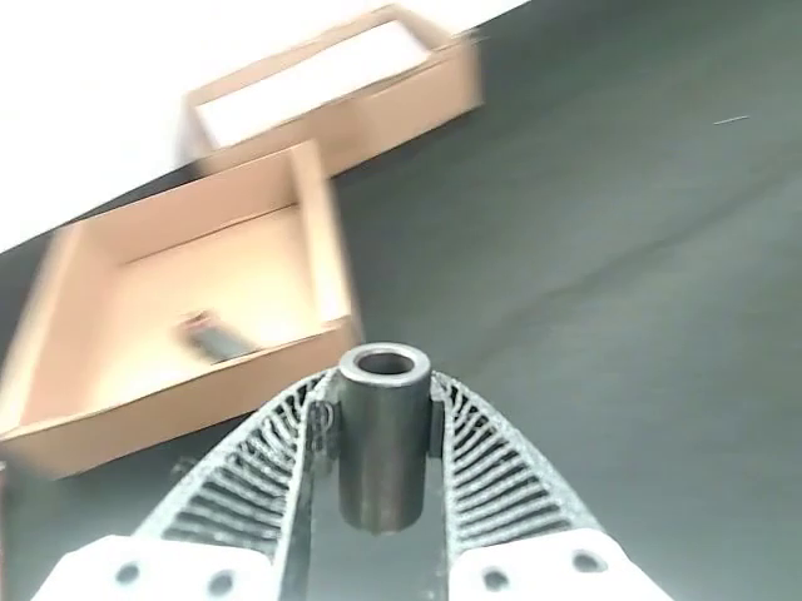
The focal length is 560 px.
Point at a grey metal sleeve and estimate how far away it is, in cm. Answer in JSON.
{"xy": [382, 443], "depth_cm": 12.0}
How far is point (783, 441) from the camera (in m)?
0.21
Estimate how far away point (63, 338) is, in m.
0.30
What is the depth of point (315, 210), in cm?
31.4
